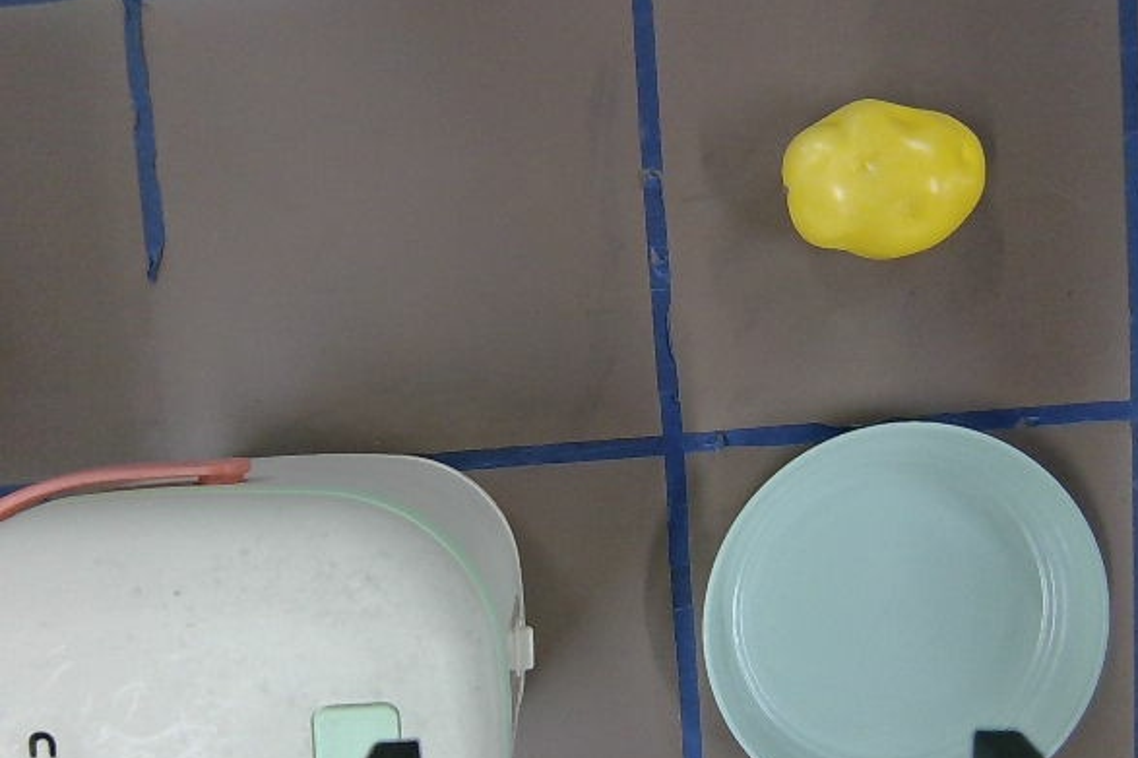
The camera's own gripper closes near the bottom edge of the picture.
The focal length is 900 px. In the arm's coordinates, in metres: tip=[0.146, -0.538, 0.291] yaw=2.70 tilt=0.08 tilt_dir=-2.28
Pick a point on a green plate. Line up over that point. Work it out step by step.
Green plate: at (906, 594)
Going straight down, the gripper lands at: (637, 525)
Error right in the image ~ 0.135 m
Error up in the image ~ -0.037 m
Image right, in the arm's axes = (cos(yaw), sin(yaw)) = (cos(2.70), sin(2.70)) = (-0.904, 0.427)
Image up, in the arm's axes = (-sin(yaw), cos(yaw)) = (-0.427, -0.904)
Move = error right * image right + error up * image up = 0.135 * (-0.904, 0.427) + (-0.037) * (-0.427, -0.904) = (-0.106, 0.091) m
New position = tip + move = (0.146, -0.538) + (-0.106, 0.091) = (0.040, -0.447) m
Distance to move = sqrt((-0.106)**2 + 0.091**2) = 0.140 m
Lined up before the move (within 0.02 m)? 0.140 >= 0.02, so no
